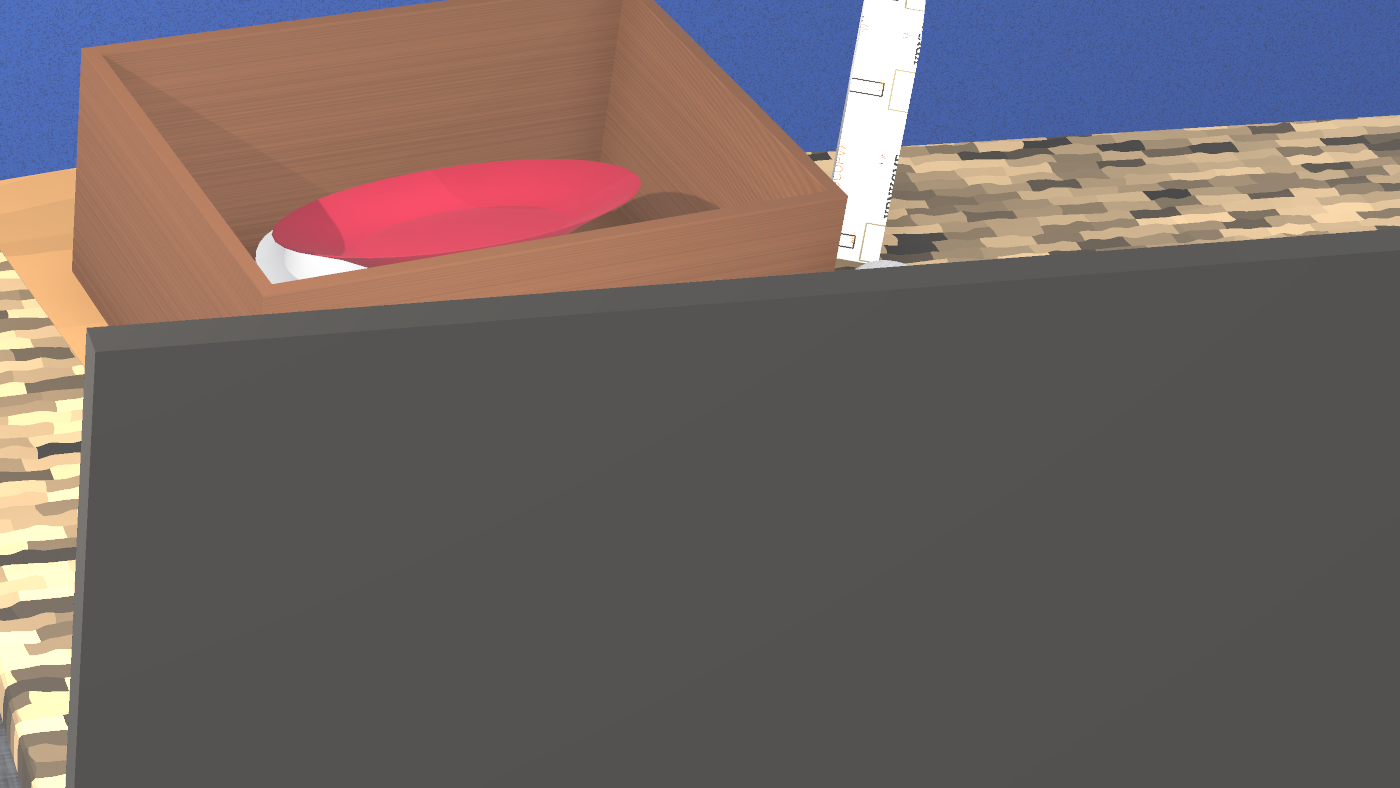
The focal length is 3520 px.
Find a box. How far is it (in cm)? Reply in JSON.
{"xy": [875, 120], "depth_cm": 243.2}
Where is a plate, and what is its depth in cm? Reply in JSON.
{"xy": [456, 210], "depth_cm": 236.4}
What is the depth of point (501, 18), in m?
2.394
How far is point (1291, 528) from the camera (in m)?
1.936
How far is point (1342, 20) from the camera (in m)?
3.117
